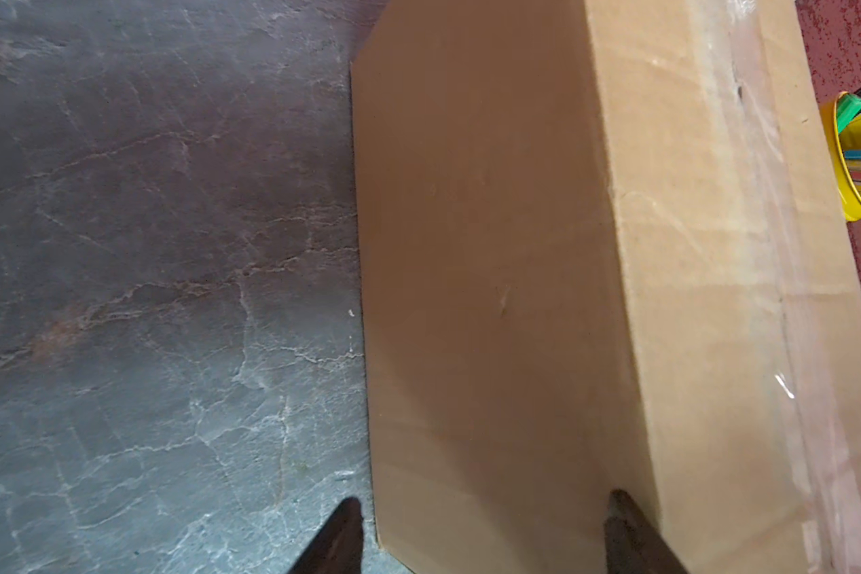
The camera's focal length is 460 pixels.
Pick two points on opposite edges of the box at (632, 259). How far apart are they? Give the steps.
Real span ≈ 19.6 cm
Endpoints: (362, 275), (849, 248)
Span in the image = √((849 - 362)² + (275 - 248)²) = 488 px
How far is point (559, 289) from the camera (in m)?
0.112
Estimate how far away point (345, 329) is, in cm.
22.5
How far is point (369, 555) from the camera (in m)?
0.210
